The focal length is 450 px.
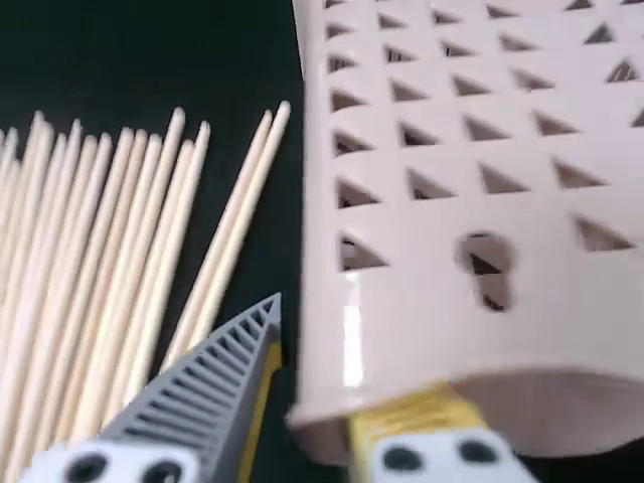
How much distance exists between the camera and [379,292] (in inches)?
4.03

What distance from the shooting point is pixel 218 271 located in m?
0.201

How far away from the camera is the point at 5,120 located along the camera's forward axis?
0.270m

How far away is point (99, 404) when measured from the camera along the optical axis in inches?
7.01

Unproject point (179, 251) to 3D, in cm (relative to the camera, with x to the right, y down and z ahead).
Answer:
(-6.6, 0.5, 21.2)

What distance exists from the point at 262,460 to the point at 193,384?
7.9 centimetres

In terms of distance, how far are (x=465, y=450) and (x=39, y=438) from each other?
0.172 m

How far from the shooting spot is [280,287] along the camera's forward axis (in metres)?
0.197

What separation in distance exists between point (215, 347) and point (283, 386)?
0.070 meters

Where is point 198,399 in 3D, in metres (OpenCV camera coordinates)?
(-0.025, 0.032, 0.092)

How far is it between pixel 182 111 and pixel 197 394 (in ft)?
0.646

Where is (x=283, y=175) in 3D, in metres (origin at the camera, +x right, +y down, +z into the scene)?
(-0.019, -0.032, 0.228)

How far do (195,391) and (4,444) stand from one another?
0.136 meters

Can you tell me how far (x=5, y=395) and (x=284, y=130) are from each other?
6.81 inches

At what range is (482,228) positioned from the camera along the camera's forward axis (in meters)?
0.107

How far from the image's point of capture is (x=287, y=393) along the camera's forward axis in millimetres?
170

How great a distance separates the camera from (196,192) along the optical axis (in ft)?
0.744

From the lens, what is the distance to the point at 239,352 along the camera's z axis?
11.0cm
